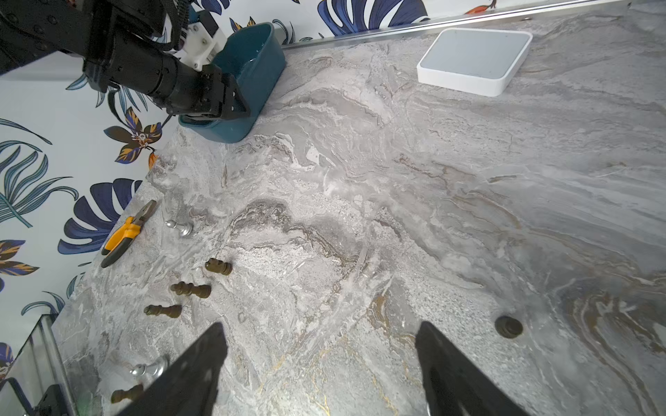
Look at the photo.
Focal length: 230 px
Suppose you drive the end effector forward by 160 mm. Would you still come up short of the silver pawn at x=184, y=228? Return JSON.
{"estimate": true}
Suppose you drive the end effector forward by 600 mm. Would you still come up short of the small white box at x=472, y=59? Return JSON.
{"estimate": false}
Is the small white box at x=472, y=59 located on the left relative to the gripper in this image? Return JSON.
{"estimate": false}
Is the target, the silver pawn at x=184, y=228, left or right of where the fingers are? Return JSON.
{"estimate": "left"}
